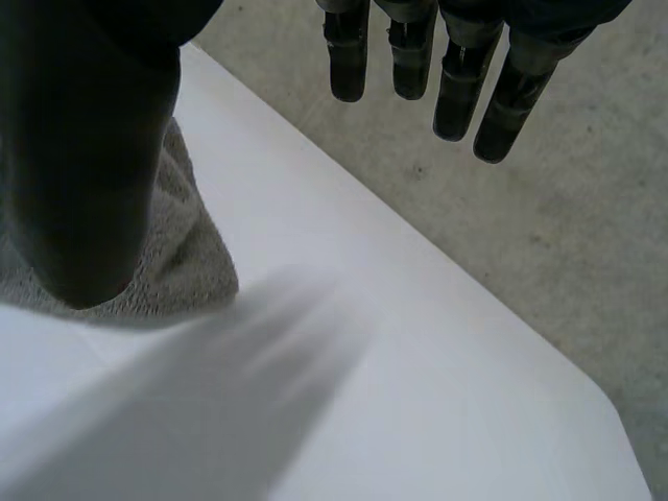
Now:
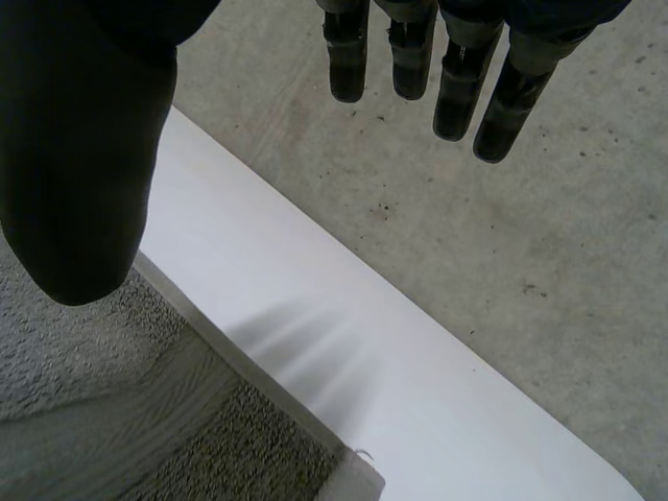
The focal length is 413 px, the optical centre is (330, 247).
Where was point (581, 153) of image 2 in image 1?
[589, 129]
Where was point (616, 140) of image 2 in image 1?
[618, 118]
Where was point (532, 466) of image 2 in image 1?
[526, 370]
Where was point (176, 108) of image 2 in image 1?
[233, 74]
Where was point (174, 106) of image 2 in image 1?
[231, 75]
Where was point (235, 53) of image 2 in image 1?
[288, 27]
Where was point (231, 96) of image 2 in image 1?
[284, 66]
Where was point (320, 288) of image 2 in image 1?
[371, 238]
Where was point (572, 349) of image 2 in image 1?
[567, 288]
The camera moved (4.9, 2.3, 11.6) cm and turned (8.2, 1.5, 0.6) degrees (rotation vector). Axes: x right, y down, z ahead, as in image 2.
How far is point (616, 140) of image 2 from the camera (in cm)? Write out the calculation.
In image 1: (618, 118)
Lens distortion: small
Corrected for the turn = (618, 118) rotated by (-8.2, -1.5, -0.6) degrees = (592, 179)
Parallax in y = 179 - 140 = 39 px
Pixels from centre = 179 - 247 = -68 px
Depth = (focal length * move down - pixels from centre * move ahead) / parallax = (413 * 2.3 - (-68) * 11.6) / 39 = (949.9 - (-788.8)) / 39 = 1738.7 / 39 = 44.6 cm
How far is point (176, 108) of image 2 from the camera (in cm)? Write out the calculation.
In image 1: (233, 74)
Lens distortion: small
Corrected for the turn = (233, 74) rotated by (-8.2, -1.5, -0.6) degrees = (225, 140)
Parallax in x = 225 - 176 = 49 px
Pixels from centre = 225 - 330 = -105 px
Depth = (focal length * move right - pixels from centre * move ahead) / parallax = (413 * 4.9 - (-105) * 11.6) / 49 = (2023.7 - (-1218)) / 49 = 3241.7 / 49 = 66.2 cm
